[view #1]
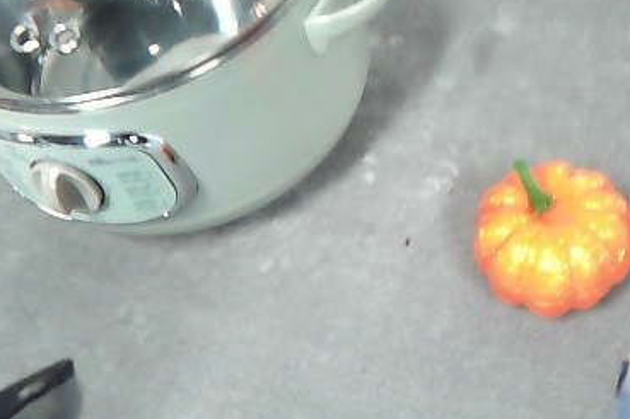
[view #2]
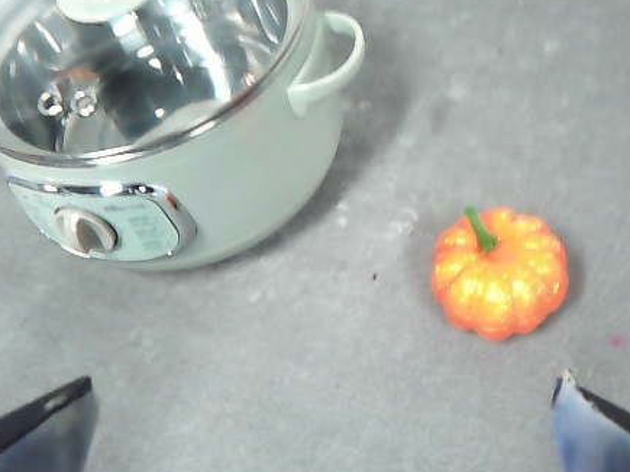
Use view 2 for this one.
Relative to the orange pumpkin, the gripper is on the left.
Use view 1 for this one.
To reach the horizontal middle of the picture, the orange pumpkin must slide left.
